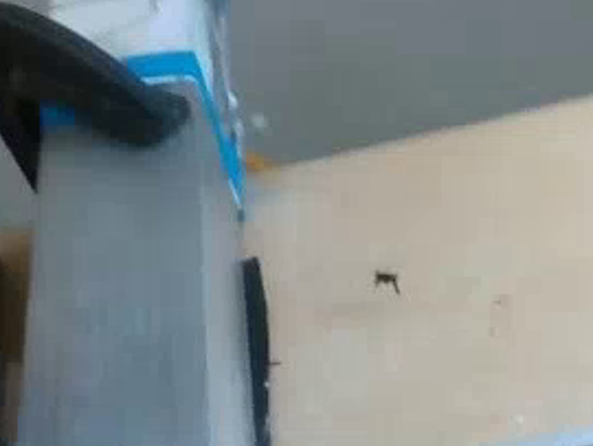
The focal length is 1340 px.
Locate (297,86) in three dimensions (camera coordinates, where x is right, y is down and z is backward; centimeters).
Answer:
(0.2, -13.6, -137.2)

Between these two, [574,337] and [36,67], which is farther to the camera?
[36,67]

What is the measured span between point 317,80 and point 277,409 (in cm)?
81.0

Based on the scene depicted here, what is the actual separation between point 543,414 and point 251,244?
0.190m

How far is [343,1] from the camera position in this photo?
1.309 metres

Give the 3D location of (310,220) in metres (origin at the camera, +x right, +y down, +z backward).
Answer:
(0.007, -0.001, -0.679)

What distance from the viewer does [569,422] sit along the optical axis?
54.6cm

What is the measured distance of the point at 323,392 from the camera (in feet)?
1.944

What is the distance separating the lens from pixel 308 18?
1.321 meters

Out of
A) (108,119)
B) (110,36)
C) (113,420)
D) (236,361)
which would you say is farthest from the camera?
(110,36)

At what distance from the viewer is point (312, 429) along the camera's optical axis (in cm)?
57.8

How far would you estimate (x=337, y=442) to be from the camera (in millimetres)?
569

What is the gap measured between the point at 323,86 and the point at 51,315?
84.7 centimetres

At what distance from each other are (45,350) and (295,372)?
12.1 centimetres

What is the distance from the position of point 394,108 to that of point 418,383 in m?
0.833

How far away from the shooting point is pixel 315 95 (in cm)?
138.1

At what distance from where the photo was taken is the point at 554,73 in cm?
136.7

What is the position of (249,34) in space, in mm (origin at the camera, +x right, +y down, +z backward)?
(-45, -181, -1331)

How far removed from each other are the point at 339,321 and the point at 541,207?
114 millimetres

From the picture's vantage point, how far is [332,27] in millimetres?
1327

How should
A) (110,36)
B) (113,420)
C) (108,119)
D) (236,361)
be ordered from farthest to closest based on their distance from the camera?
(110,36)
(108,119)
(236,361)
(113,420)

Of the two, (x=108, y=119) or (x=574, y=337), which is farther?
(x=108, y=119)
